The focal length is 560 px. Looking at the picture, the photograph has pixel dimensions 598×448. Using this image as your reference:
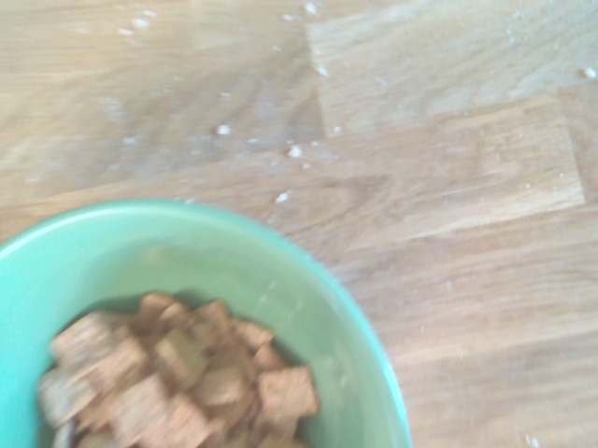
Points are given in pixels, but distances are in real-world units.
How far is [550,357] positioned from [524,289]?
0.094 feet

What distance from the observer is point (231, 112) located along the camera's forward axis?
0.812 ft

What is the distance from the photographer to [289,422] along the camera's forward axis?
8.00 inches

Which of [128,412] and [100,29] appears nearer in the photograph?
[128,412]

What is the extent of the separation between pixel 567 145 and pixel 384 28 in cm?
9.1

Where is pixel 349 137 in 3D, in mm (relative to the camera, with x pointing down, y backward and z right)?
(-35, -243, 21)

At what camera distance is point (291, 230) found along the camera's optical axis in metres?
0.24

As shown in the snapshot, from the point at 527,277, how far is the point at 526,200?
3.2cm

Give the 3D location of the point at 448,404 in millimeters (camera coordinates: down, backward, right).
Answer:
(75, -231, 60)

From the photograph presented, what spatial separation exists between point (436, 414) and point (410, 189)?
9.3 cm

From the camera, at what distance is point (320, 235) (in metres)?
0.24

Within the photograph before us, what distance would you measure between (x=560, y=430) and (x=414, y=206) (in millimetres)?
106

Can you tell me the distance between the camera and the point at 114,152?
9.81 inches

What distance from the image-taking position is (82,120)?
251mm

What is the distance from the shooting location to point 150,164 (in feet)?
0.81

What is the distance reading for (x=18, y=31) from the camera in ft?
0.84

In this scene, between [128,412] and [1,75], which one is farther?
[1,75]

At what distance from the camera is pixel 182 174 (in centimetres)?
24.6

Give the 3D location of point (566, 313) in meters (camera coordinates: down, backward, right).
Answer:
(0.038, -0.231, 0.108)

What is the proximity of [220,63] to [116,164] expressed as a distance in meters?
0.06
